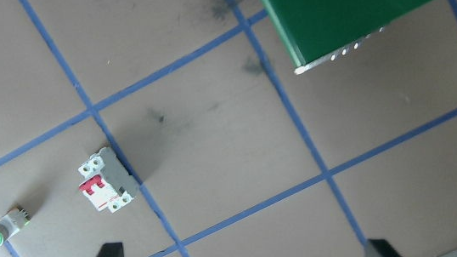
The true width of the white circuit breaker at (109, 185) is 6.5 centimeters.
The distance between the lens and the white circuit breaker at (109, 185) is 51.3 centimeters.
